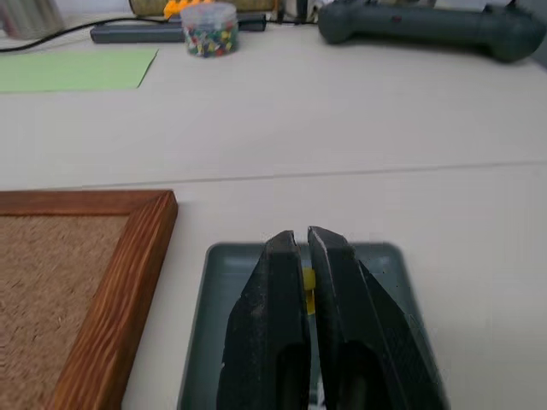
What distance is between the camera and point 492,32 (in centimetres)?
34.5

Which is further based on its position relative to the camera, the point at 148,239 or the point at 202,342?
the point at 148,239

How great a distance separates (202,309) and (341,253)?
0.088 meters

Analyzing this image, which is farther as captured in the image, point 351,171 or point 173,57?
point 173,57

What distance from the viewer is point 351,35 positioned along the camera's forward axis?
0.398 metres

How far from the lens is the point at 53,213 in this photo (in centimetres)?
18.2

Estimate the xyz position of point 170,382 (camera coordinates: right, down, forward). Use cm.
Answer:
(-3.8, 6.7, 12.9)

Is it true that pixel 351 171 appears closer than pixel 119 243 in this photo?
No

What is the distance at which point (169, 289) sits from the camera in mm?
159

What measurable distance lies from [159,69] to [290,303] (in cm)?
36.0

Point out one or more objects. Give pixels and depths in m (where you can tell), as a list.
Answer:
- yellow pushpin [308,289]
- tray [223,273]: 0.157 m

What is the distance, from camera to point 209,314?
14.4 centimetres

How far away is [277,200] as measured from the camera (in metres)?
0.205

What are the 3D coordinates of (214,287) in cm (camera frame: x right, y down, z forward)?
(-2.4, 3.7, 15.2)

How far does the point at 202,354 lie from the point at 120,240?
70 mm

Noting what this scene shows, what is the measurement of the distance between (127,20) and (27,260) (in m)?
0.451

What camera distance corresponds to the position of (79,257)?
160 millimetres

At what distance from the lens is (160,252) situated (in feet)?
0.552
